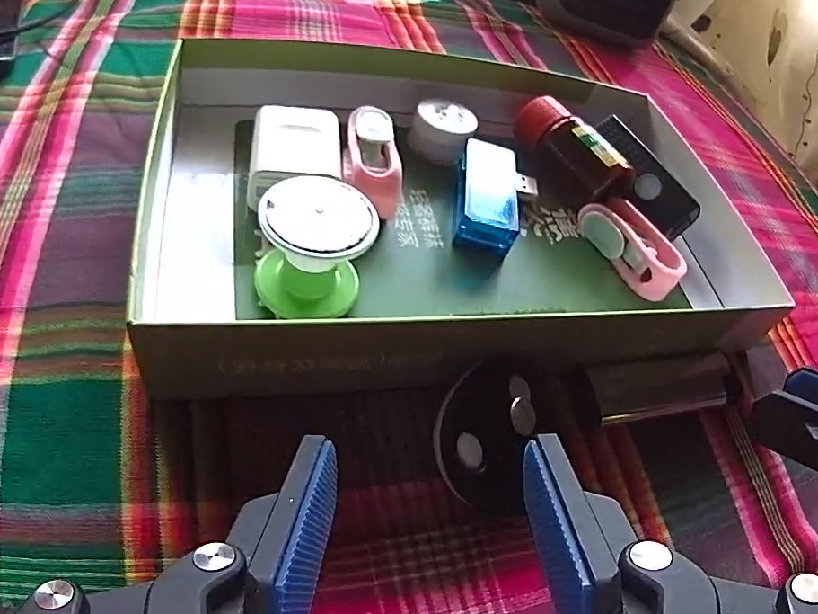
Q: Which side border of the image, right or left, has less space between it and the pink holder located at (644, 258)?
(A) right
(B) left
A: A
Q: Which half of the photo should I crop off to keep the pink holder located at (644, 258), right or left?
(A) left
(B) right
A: A
